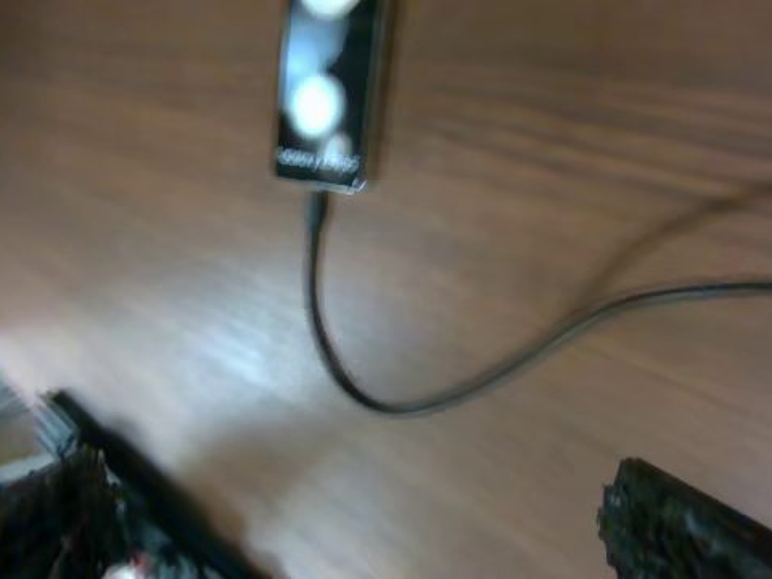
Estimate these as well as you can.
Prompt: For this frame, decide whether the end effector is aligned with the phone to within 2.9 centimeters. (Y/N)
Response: N

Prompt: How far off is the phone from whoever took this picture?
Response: 28.4 centimeters

